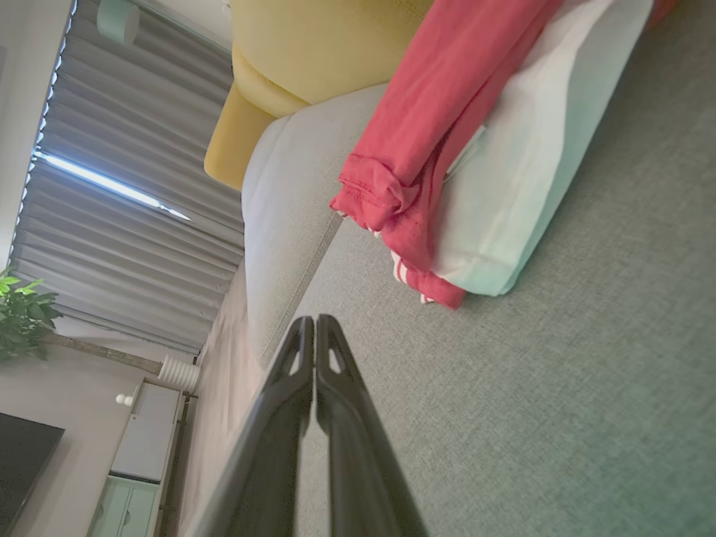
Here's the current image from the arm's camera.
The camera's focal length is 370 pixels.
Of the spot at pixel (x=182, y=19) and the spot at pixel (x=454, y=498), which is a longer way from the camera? the spot at pixel (x=182, y=19)
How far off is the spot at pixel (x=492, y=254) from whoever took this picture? about 0.17 m
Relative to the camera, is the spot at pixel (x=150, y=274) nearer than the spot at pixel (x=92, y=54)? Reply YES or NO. NO
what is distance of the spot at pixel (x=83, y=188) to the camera about 3.12 m
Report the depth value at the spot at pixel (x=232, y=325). about 2.81 m
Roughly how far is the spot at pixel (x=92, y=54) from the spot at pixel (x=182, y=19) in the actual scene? about 0.88 m
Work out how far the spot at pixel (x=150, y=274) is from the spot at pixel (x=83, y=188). about 0.99 m
